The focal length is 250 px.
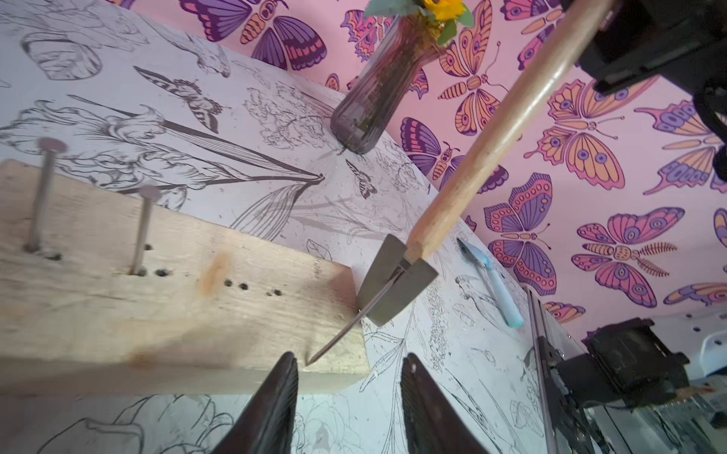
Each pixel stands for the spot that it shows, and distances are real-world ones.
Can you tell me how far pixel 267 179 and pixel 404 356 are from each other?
230 mm

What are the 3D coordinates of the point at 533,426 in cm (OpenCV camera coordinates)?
(23.1, 24.3, 32.3)

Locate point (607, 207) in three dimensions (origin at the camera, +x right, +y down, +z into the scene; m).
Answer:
(0.587, -0.032, 0.584)

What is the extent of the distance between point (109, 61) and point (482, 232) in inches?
31.55

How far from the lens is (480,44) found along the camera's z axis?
65.6 cm

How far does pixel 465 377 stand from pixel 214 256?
0.988ft

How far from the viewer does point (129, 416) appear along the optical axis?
0.395ft

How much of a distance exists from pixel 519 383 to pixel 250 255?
16.43 inches

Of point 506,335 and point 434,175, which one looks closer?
point 506,335

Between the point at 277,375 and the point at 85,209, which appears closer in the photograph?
the point at 277,375

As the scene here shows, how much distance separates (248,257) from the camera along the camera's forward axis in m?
0.165

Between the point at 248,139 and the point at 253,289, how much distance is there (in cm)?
21.7

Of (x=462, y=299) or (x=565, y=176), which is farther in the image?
(x=565, y=176)

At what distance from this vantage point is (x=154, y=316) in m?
0.117

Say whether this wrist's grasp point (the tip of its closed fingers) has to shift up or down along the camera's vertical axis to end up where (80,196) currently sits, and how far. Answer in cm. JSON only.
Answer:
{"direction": "up", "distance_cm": 6.2}

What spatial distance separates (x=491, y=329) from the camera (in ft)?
1.353

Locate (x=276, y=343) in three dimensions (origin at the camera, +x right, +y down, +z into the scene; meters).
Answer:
(-0.042, 0.064, 0.144)

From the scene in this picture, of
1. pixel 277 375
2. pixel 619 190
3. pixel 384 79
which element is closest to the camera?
pixel 277 375

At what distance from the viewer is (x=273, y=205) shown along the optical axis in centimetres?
27.1

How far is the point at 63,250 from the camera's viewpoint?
4.26 inches

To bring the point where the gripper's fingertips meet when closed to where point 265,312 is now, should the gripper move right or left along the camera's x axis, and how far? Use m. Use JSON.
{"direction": "left", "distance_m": 0.051}

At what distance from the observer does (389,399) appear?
21.5cm

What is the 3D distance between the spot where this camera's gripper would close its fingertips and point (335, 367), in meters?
0.071

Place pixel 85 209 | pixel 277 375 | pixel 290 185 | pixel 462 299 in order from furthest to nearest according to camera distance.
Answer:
pixel 462 299 > pixel 290 185 > pixel 85 209 > pixel 277 375

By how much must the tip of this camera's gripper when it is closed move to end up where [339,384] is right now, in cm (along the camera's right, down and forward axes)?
(-0.8, 5.4, 7.9)

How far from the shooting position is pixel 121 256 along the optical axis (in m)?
0.120

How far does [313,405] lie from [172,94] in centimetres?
31.5
